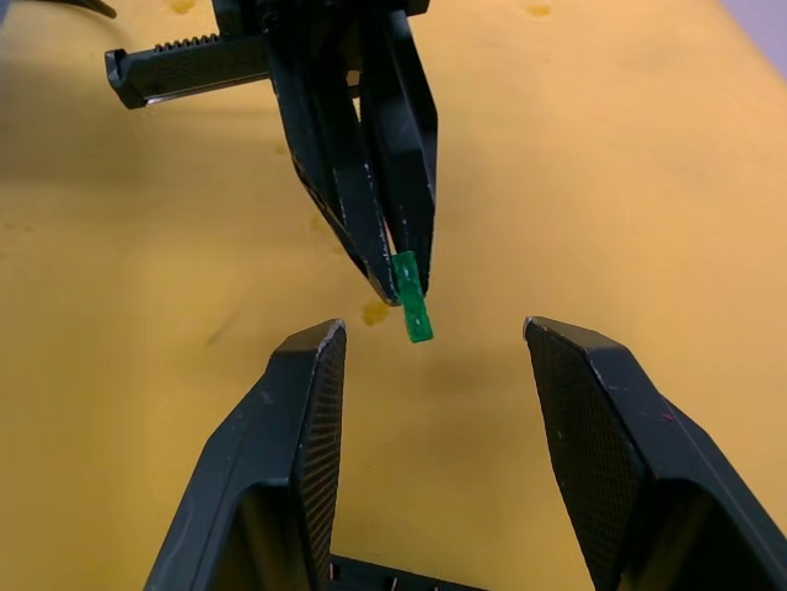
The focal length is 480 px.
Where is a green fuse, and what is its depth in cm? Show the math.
Location: (406, 267)
Edge pixels: (401, 252), (422, 340)
Size in pixels = sqrt((422 - 401)^2 + (340 - 252)^2) = 90 px
Physical size ≈ 2.0 cm
Distance = focal length * physical size / size in pixels = 480 * 2.0 / 90 = 10.7 cm
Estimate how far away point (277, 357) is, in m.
0.077
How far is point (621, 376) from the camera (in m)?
0.070
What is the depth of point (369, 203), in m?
0.108
